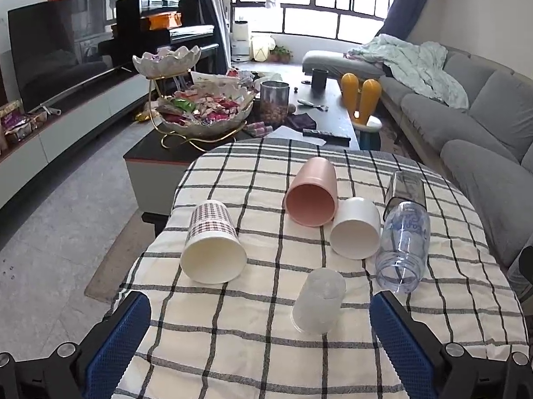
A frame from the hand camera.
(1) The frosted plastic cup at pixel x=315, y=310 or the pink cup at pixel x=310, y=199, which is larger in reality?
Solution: the pink cup
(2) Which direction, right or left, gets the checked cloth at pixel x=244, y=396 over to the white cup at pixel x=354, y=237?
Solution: right
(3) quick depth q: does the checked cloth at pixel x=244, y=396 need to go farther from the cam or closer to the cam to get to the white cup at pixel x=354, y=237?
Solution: farther
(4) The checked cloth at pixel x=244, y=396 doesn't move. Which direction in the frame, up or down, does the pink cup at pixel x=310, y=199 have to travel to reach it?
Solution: down
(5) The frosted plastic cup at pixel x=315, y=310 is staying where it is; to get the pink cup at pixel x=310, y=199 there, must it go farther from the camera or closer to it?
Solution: closer
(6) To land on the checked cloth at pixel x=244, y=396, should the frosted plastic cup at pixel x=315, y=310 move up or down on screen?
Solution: down
